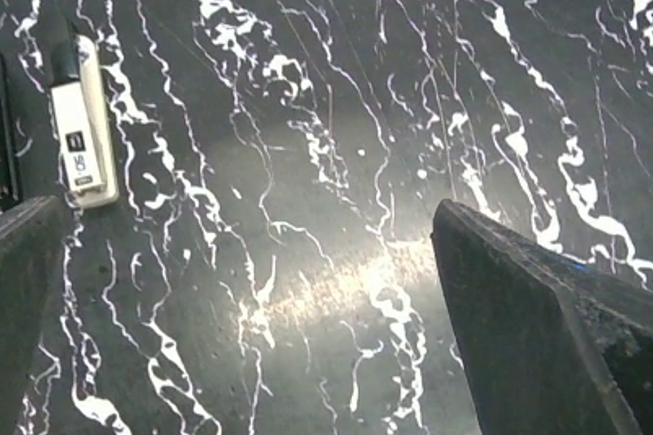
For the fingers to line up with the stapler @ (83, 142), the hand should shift 12.5 cm left.
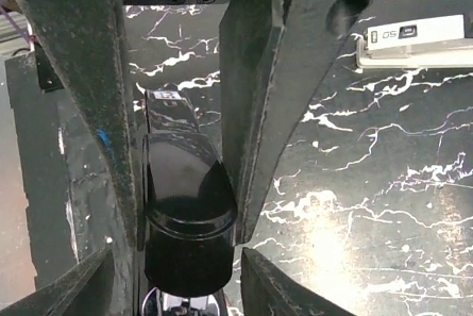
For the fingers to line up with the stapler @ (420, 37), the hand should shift 22.8 cm right.
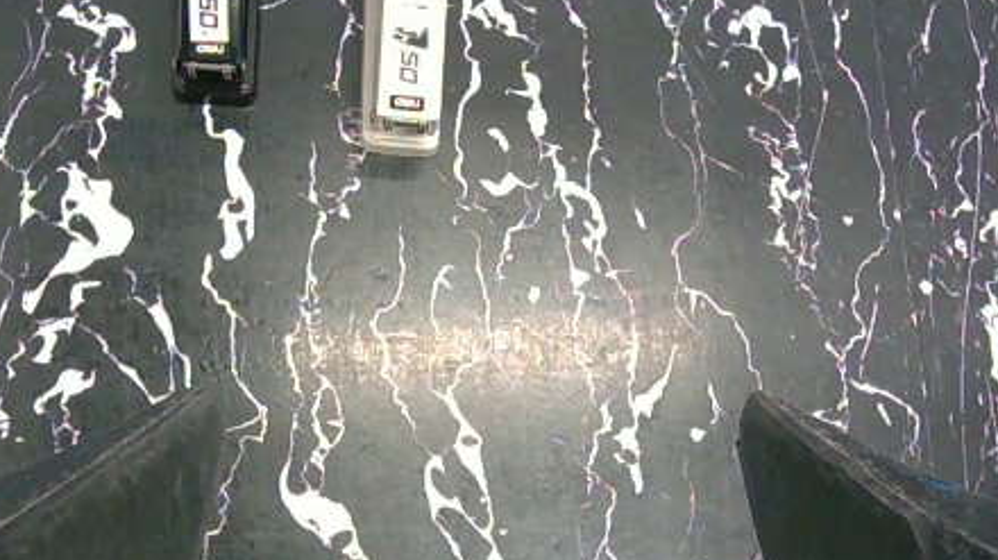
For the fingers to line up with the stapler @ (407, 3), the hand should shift 3.1 cm left.
